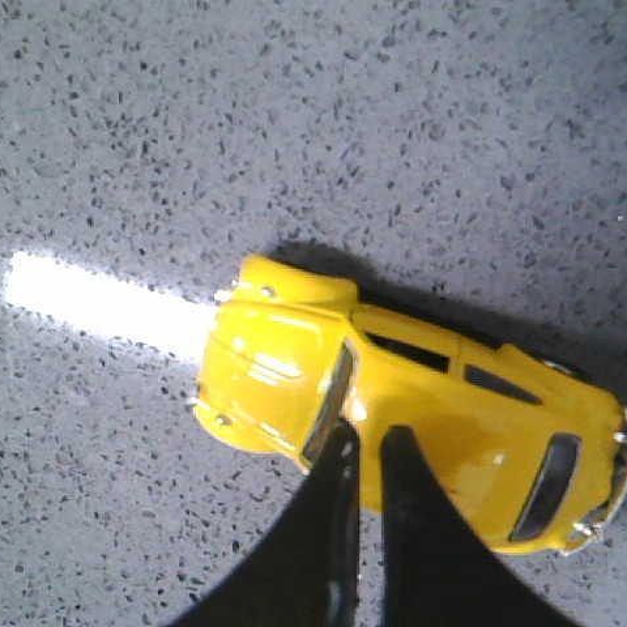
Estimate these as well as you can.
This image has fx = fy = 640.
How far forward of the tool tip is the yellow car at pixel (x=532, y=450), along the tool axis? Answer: 1.6cm
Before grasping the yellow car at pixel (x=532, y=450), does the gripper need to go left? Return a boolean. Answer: false
